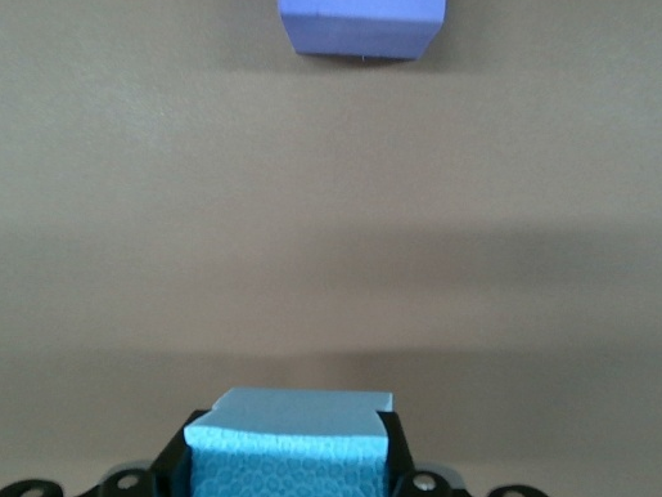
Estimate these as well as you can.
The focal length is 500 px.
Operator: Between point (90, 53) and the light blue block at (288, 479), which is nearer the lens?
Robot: The light blue block at (288, 479)
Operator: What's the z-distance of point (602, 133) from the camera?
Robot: About 23.8 cm
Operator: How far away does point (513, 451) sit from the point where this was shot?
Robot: About 26.3 cm
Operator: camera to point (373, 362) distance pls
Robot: About 25.7 cm
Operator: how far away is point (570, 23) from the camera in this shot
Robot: About 23.1 cm
